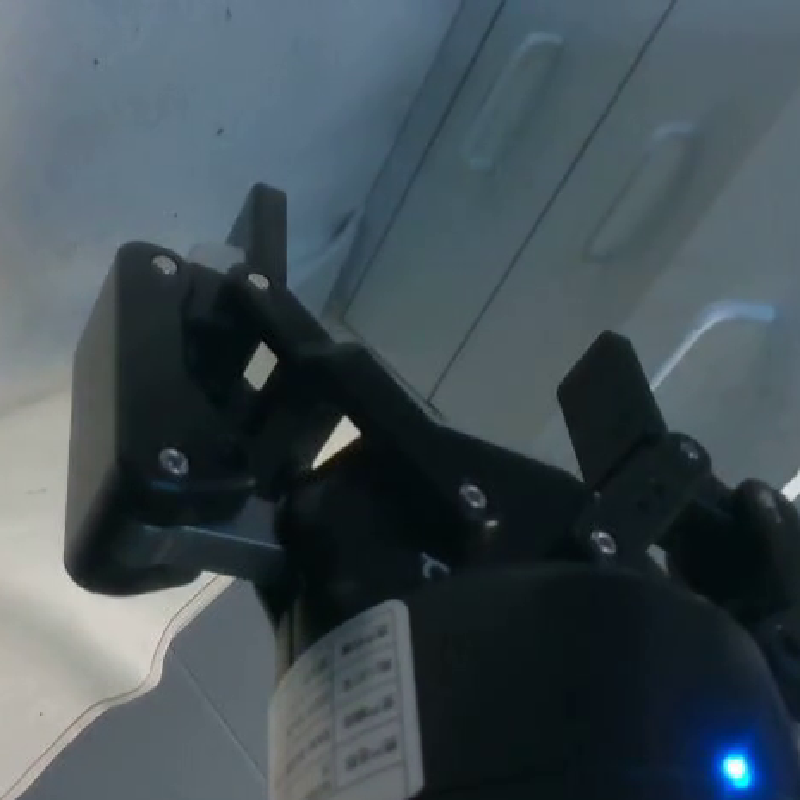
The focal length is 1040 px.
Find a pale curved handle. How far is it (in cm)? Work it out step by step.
Position in the image: (515, 95)
Endpoints: (493, 89), (530, 111)
Size in the image = sqrt((530 - 493)^2 + (111 - 89)^2) = 43 px
Actual size ≈ 2.1 cm
Depth = focal length * actual size / size in the image = 1040 * 2.1 / 43 = 50.8 cm
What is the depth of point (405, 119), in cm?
54.3
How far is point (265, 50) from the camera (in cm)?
45.1
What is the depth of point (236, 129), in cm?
47.4
